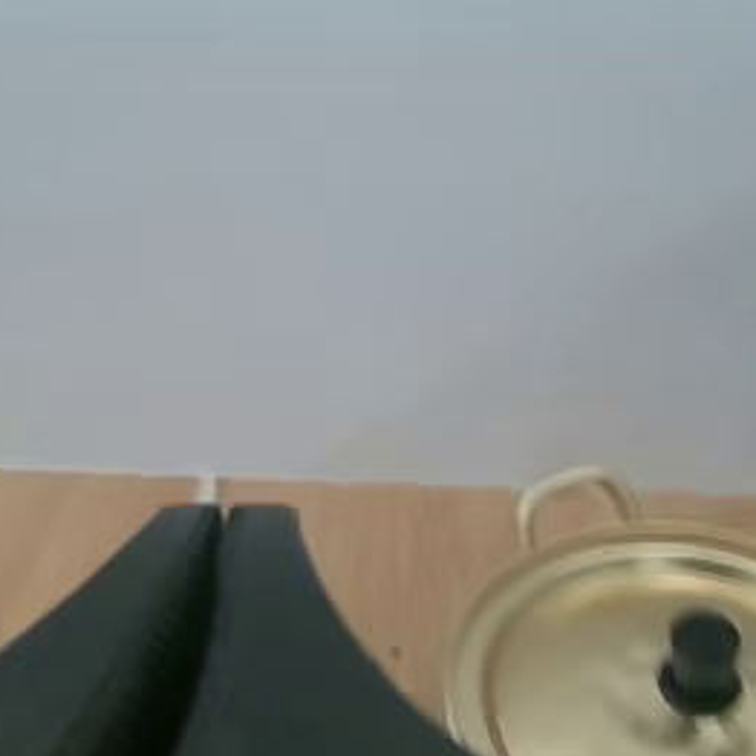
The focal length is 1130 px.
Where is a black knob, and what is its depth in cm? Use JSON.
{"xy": [702, 682], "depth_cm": 35.1}
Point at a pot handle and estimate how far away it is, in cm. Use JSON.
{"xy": [587, 477], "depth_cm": 56.2}
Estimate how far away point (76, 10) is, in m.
0.481
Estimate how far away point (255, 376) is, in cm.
58.0
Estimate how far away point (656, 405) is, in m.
0.579
